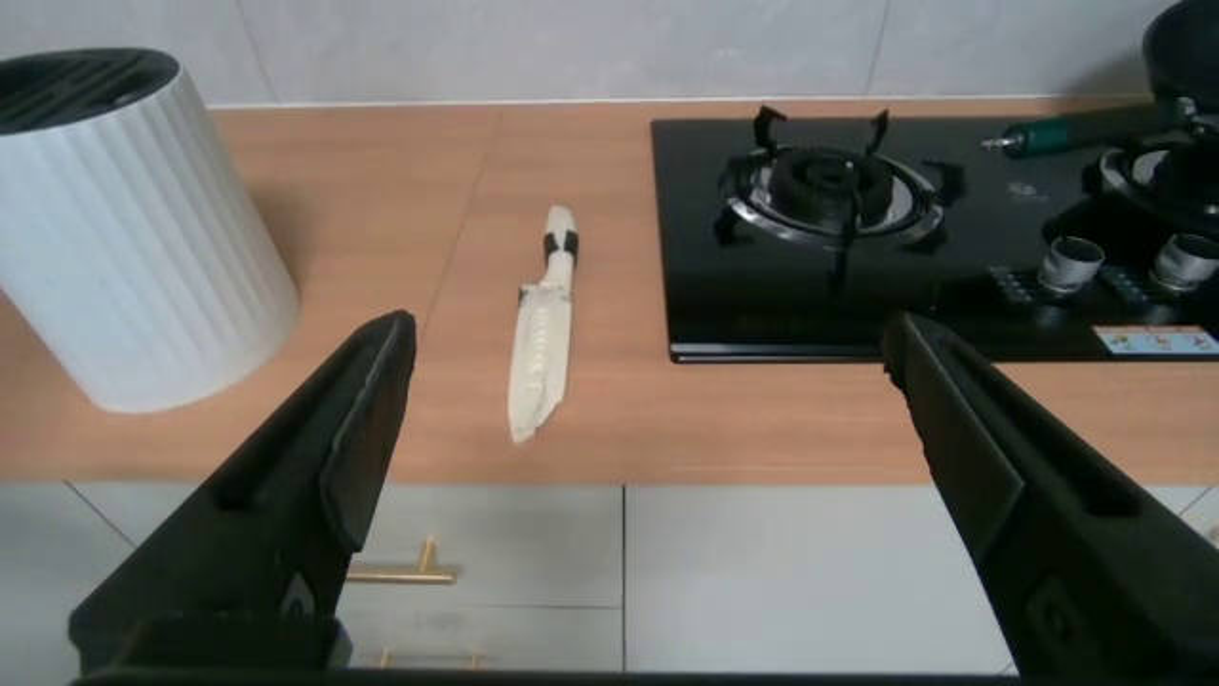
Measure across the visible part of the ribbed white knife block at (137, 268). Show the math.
Actual span ≈ 18.2 cm
Opposite edges: (66, 124), (202, 397)
Span in the image = √((202 − 66)² + (397 − 124)²) = 305 px
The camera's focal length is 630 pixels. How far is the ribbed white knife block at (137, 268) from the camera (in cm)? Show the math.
Depth = focal length × actual span ÷ span in the image = 630 × 18.2 ÷ 305 = 37.6 cm
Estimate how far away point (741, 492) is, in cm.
38.6
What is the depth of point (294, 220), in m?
0.594
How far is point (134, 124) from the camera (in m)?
0.342
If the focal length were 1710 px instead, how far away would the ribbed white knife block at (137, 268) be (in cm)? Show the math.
Depth = focal length × actual span ÷ span in the image = 1710 × 18.2 ÷ 305 = 102.0 cm
